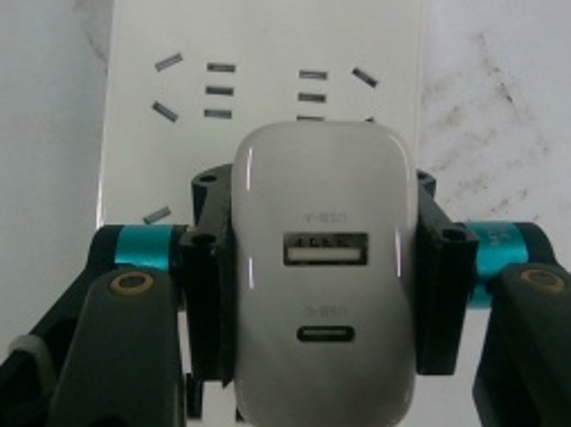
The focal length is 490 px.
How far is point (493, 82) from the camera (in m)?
0.166
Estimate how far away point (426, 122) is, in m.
0.164
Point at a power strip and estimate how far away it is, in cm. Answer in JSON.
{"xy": [257, 43], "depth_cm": 13.3}
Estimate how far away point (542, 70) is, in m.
0.167
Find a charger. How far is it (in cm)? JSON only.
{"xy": [324, 174], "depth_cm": 9.2}
